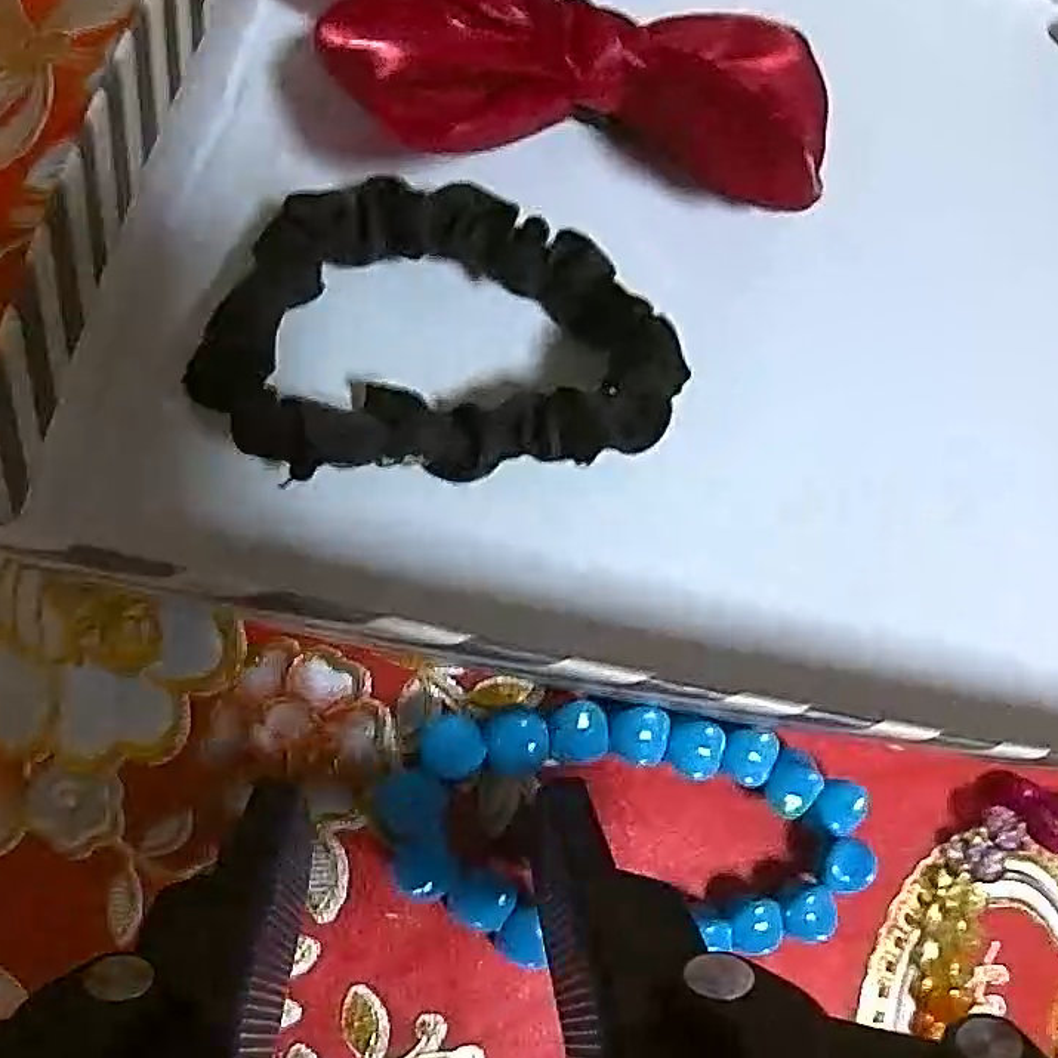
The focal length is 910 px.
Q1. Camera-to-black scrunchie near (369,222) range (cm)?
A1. 13.6

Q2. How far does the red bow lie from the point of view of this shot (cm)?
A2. 13.0

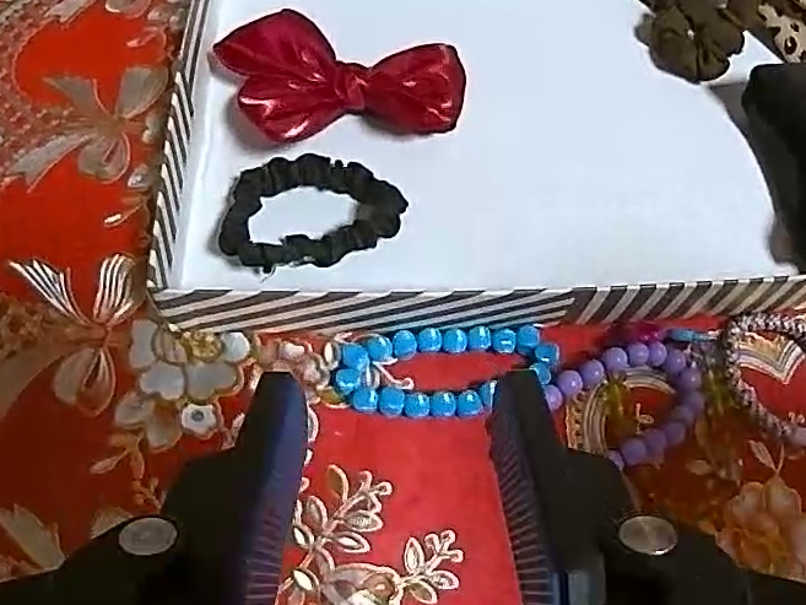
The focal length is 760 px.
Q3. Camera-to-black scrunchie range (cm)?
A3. 28.7

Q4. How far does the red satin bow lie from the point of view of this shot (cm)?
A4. 31.5

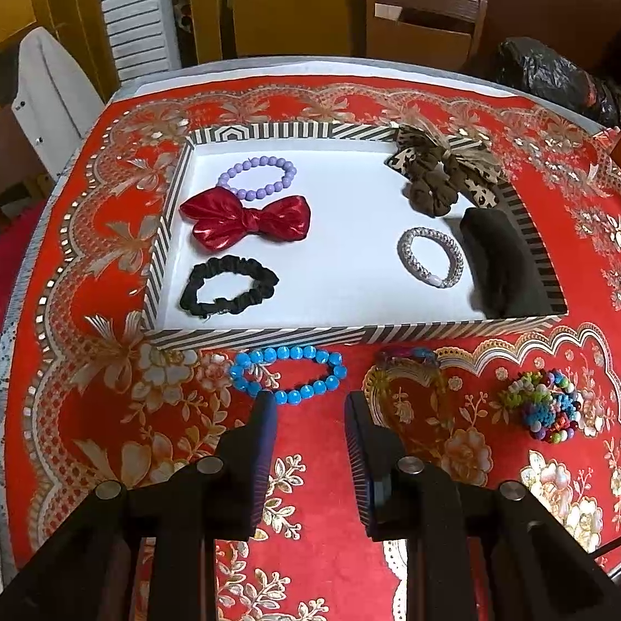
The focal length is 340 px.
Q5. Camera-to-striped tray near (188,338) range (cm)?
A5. 21.1

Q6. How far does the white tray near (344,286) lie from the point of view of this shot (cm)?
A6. 26.4

